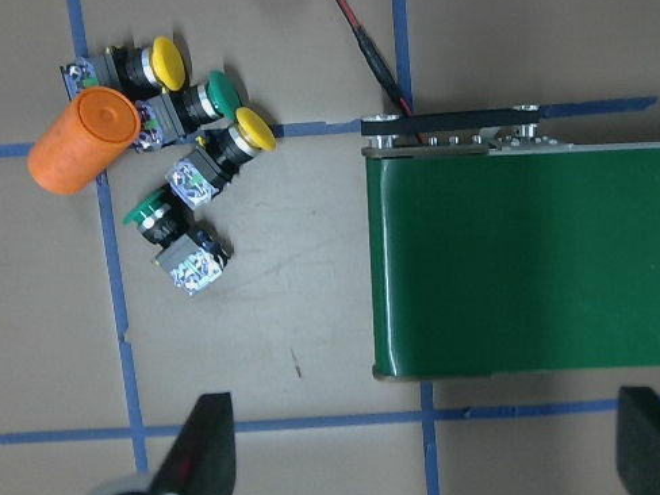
At full length, the plain orange cylinder seen at <99, 125> measures close to nine centimetres.
